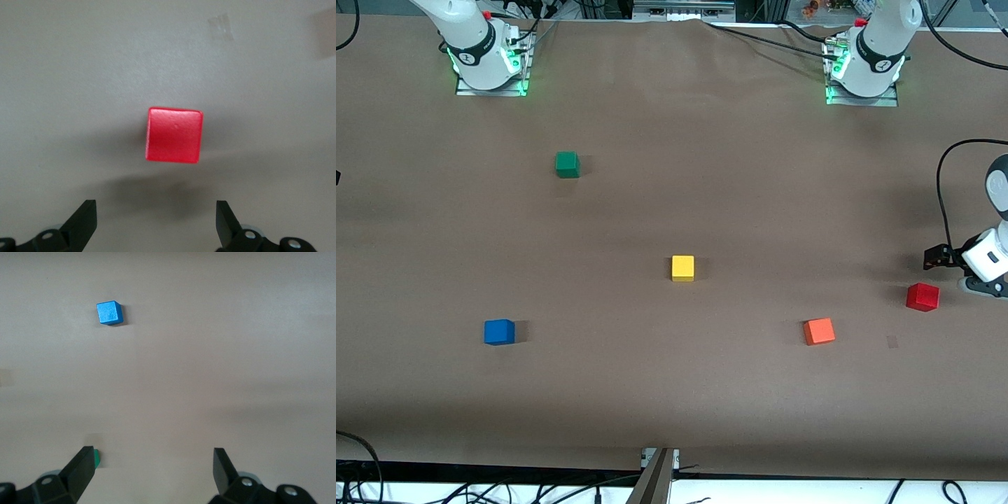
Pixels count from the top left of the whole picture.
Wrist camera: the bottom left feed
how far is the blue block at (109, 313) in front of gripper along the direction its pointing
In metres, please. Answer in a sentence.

Along where the gripper points, the separation between its tips and the blue block at (109, 313) is 0.367 metres.

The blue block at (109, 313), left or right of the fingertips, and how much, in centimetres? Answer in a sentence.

The sideways correction needed to align the end effector with the blue block at (109, 313) is 13.4 centimetres to the left.

